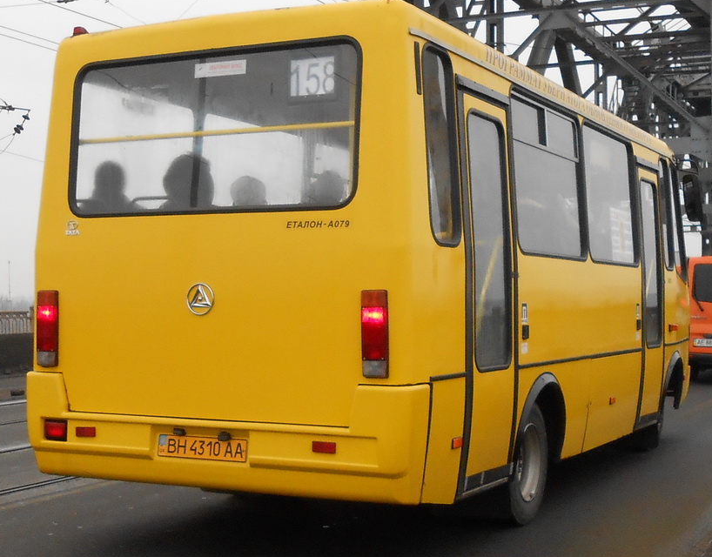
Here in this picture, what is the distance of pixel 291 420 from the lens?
5781 millimetres

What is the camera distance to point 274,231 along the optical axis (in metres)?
5.91

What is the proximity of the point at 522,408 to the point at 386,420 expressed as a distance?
157 centimetres

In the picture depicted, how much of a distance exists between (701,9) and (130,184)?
26630 millimetres

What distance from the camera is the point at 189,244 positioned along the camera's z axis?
20.0ft

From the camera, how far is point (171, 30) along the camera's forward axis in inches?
250

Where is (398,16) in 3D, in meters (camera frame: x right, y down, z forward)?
(0.20, -1.26, 5.82)

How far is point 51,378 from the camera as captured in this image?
250 inches

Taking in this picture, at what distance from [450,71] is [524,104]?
1202mm

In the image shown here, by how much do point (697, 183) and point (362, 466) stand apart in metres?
6.43

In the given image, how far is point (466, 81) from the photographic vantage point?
632 cm

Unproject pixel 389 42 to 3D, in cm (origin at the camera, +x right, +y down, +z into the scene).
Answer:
(16, -114, 580)

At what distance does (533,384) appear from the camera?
23.0ft

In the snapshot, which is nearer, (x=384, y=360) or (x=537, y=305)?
(x=384, y=360)

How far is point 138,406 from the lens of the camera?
615 cm

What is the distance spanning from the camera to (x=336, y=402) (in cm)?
568

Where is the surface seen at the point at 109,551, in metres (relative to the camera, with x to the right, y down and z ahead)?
(-1.30, 1.43, 6.37)

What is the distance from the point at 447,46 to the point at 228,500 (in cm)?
341

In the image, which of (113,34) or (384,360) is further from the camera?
(113,34)

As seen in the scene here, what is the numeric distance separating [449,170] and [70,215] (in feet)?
6.76

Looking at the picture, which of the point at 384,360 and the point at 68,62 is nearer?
the point at 384,360
